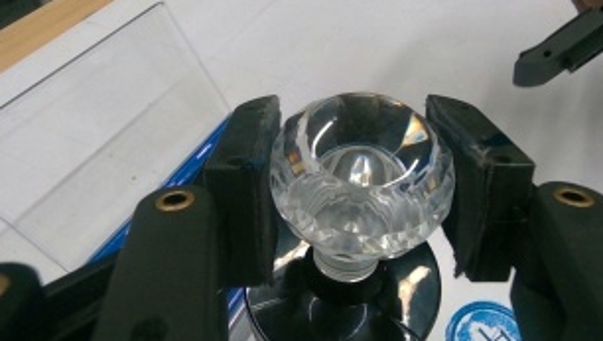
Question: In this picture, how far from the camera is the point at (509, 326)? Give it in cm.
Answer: around 20.7 cm

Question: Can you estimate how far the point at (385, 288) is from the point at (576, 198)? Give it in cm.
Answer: around 5.4 cm

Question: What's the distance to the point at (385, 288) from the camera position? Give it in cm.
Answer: around 11.2 cm

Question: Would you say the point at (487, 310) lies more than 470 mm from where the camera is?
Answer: no

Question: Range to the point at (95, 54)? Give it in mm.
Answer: around 226 mm

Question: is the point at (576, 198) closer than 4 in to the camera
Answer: yes

